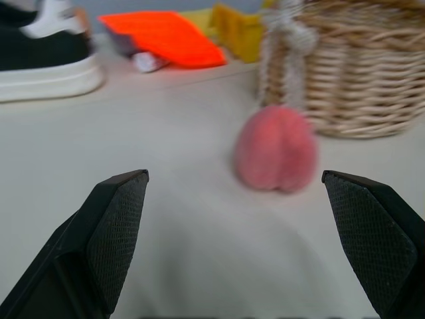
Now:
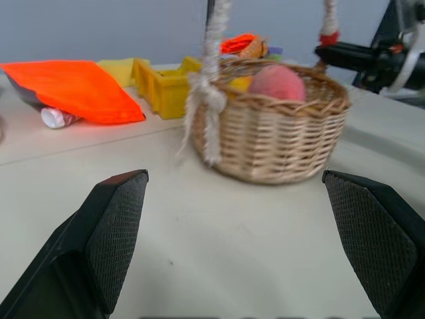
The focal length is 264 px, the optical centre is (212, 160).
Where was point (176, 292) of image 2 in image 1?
[278, 198]
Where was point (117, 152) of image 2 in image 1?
[204, 90]
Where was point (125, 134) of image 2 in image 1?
[209, 76]
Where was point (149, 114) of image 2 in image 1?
[230, 59]
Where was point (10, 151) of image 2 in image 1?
[113, 91]
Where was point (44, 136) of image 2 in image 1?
[137, 79]
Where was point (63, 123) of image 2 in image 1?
[153, 68]
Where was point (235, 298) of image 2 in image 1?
hidden
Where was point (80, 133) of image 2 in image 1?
[168, 76]
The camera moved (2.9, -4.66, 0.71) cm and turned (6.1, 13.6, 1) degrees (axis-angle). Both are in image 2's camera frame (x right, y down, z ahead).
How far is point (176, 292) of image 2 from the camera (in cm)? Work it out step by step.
Match in image 1: (278, 198)
Lens distortion: small
Corrected for the turn = (278, 198) rotated by (-6.1, -13.6, -1) degrees = (216, 225)
Shift in y = 225 - 292 = -67 px
Pixels from centre = 225 - 160 = 65 px
Depth = (focal length · move down - pixels from centre · move ahead) / shift = (264 · (-4.66) - 65 · 0.71) / (-67) = (-1230.24 - 46.15) / (-67) = -1276.39 / (-67) = 19.1 cm
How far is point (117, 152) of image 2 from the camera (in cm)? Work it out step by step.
Match in image 1: (204, 90)
Lens distortion: small
Corrected for the turn = (204, 90) rotated by (-6.1, -13.6, -1) degrees = (139, 118)
Shift in y = 118 - 152 = -34 px
Pixels from centre = 118 - 160 = -42 px
Depth = (focal length · move down - pixels from centre · move ahead) / shift = (264 · (-4.66) - (-42) · 0.71) / (-34) = (-1230.24 - (-29.82)) / (-34) = -1200.42 / (-34) = 35.3 cm
